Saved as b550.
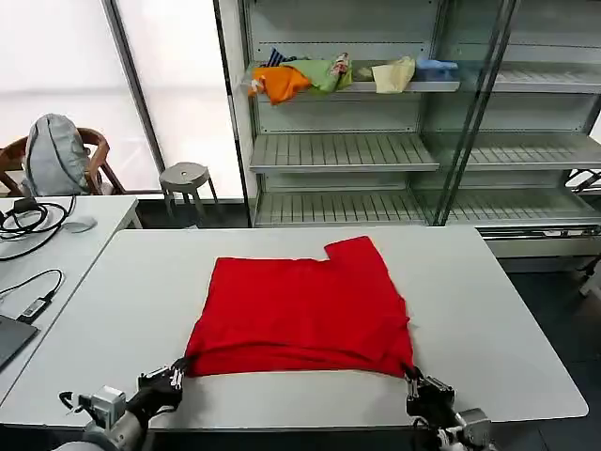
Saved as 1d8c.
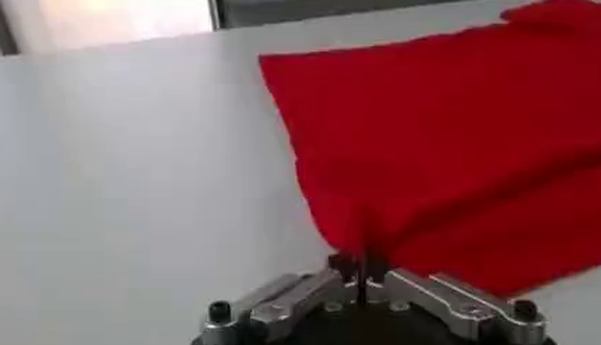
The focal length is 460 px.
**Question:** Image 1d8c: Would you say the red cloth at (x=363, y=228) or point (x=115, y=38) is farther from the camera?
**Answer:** point (x=115, y=38)

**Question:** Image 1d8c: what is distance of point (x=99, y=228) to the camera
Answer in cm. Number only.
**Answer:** 28

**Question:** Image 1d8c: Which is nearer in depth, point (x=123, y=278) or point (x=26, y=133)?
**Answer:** point (x=123, y=278)

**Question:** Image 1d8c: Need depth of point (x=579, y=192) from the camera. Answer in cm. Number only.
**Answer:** 26

